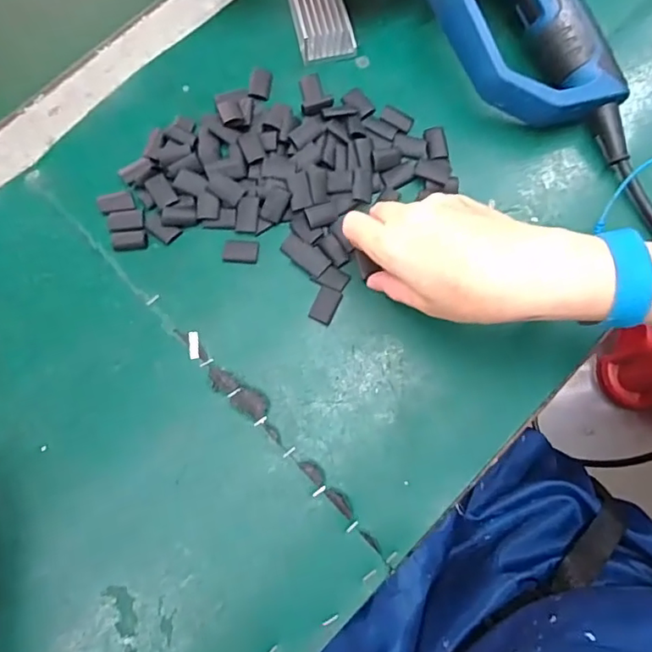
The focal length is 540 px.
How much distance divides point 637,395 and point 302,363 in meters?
0.954

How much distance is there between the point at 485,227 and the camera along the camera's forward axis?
30.7 centimetres

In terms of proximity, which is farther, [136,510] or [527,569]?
[527,569]

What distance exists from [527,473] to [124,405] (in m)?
0.345

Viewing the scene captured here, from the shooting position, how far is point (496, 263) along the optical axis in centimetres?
29.9

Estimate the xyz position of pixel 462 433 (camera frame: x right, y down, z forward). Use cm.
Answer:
(9.1, 7.1, 36.3)

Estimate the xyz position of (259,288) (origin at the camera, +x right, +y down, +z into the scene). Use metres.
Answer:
(-0.048, -0.027, 0.390)

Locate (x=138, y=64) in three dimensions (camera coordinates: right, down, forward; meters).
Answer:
(-0.151, -0.210, 0.438)

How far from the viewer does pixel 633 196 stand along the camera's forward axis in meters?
0.401

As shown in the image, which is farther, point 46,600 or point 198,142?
point 198,142

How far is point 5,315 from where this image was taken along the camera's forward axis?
39.2cm

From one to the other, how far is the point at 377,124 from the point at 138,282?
0.215 metres

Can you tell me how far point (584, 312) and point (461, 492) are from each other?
14.2 centimetres

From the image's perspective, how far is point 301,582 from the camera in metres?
0.344

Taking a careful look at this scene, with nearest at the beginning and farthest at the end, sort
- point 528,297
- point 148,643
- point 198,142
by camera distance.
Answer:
point 528,297 < point 148,643 < point 198,142

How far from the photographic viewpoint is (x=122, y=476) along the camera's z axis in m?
0.361

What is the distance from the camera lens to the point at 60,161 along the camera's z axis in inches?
16.42

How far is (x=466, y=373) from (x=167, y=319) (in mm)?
212

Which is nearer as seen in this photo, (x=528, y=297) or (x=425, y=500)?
(x=528, y=297)

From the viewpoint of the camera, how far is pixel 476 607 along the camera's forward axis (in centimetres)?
40.2

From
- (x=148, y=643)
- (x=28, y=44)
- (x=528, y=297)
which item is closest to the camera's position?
(x=528, y=297)

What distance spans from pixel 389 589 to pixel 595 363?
0.908 metres

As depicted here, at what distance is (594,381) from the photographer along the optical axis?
1.152 metres
